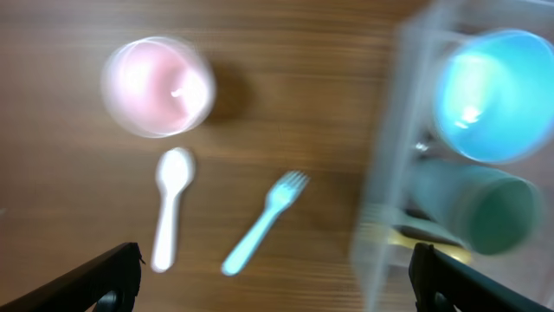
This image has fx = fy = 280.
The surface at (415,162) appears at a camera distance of 33.5 centimeters.
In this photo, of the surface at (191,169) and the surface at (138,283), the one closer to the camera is the surface at (138,283).
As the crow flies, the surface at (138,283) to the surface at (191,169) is 24.0 centimeters.
